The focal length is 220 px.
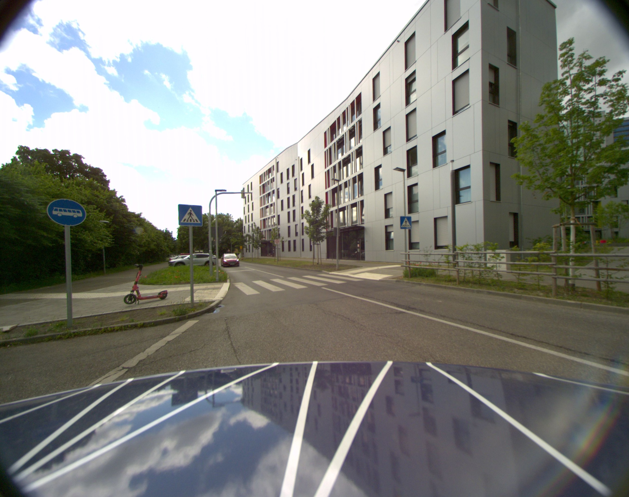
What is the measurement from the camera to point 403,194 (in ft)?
57.9

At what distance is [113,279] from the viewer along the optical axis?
13.8 metres

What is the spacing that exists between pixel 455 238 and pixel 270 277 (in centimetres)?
1195

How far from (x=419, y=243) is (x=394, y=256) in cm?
279

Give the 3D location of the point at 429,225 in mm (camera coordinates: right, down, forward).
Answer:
(8000, -1807, 15481)

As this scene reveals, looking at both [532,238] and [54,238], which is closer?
[54,238]

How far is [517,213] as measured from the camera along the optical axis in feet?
45.0

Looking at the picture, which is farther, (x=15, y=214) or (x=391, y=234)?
(x=391, y=234)

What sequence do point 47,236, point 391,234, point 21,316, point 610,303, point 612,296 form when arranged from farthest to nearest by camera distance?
point 391,234
point 47,236
point 21,316
point 612,296
point 610,303

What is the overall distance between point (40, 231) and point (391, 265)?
20060 mm

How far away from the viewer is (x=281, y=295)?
8472 millimetres

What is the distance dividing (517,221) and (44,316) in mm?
22052

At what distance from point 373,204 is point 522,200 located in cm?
1046

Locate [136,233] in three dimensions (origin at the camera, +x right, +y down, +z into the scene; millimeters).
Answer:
(-16652, -1592, 20536)

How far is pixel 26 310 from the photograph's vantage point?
7.03 m

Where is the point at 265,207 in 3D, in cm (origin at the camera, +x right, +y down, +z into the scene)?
(-1222, -1037, 5319)

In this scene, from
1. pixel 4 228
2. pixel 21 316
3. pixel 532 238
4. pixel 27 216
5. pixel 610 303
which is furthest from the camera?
pixel 532 238

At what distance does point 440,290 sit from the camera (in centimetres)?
767

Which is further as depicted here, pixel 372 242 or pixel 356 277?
pixel 372 242

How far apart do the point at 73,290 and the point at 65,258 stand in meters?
6.49

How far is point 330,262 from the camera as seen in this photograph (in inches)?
902

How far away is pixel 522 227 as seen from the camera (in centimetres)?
1369

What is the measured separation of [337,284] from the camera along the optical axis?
10269mm
